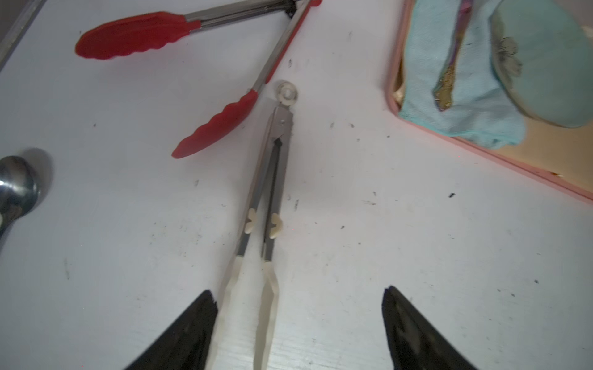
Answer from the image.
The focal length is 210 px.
Q: How far past the fingertips, in the pointing direction, is the pink tray at x=528, y=170? A rough figure will do.
A: 19 cm.
Q: How far from the tips of my gripper is the blue cloth at x=485, y=118? A rough figure will do.
A: 29 cm.
Q: In this wrist-cam shot, is the pink tray at x=528, y=170 on the left or the right side of the fingers?
A: Right.
